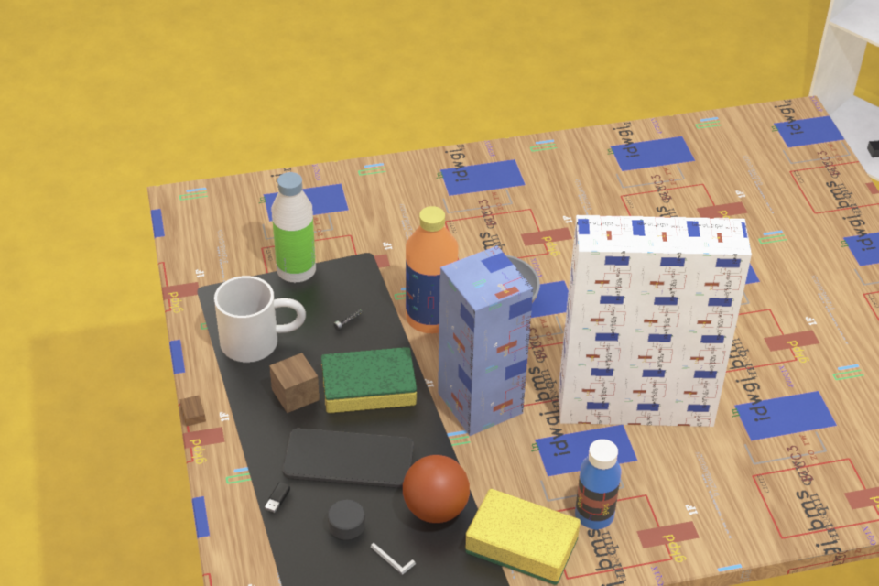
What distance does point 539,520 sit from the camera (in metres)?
1.655

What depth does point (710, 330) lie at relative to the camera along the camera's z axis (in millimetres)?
1681

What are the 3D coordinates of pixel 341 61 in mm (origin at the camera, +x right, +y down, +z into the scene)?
(-225, -528, 3485)

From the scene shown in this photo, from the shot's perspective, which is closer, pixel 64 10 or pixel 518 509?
pixel 518 509

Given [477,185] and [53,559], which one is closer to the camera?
[477,185]

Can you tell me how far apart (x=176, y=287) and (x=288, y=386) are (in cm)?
26.3

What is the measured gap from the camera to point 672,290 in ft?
5.374

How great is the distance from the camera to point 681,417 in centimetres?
178.5

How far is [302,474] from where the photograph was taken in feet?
5.670

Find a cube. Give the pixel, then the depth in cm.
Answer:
(294, 383), 178.0 cm

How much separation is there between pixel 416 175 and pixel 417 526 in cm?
59.5

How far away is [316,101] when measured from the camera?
3381mm

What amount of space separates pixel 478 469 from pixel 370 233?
1.373 feet

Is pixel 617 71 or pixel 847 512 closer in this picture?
pixel 847 512

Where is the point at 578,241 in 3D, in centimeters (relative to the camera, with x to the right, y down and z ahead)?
(14.6, -5.5, 161.0)

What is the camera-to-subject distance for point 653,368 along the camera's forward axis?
1.726m

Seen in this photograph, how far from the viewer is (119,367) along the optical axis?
9.232 feet

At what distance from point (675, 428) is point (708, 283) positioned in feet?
0.778
